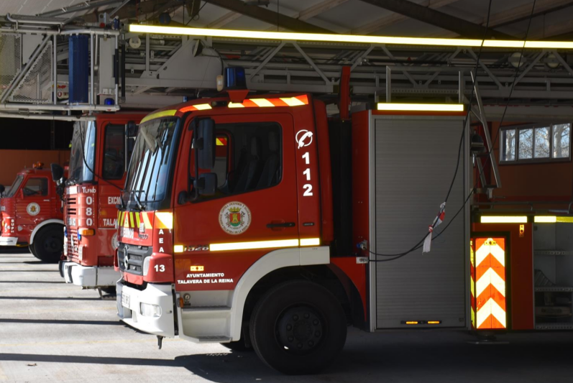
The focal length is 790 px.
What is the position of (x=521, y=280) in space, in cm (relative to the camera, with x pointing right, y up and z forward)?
(237, -90, 803)

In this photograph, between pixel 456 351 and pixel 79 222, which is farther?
pixel 79 222

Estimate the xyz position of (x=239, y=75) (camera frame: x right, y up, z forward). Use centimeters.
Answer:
(-46, 116, 786)

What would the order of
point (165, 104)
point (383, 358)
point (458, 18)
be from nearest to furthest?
1. point (383, 358)
2. point (165, 104)
3. point (458, 18)

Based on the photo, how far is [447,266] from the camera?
25.9 feet

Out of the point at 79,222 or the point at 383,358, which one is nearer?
the point at 383,358

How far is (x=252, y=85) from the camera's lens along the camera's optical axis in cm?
932

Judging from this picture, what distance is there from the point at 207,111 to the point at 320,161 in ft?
3.91

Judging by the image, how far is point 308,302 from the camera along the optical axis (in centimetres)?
751

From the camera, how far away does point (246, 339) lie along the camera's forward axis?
26.6 feet

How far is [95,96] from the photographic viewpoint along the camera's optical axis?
27.5ft

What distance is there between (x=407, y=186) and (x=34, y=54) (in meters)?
4.18

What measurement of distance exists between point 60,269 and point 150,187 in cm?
624

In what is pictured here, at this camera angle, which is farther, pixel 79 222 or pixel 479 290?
pixel 79 222

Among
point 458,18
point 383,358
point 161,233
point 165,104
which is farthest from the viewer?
point 458,18

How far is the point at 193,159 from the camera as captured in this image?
287 inches

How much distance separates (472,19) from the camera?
18.5 metres

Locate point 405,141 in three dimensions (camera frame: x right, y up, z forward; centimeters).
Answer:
(117, 49, 786)

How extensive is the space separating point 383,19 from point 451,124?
503 inches

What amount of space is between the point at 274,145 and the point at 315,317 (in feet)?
5.50

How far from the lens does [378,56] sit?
980 cm

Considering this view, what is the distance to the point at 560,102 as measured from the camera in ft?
33.0

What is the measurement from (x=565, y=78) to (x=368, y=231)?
153 inches
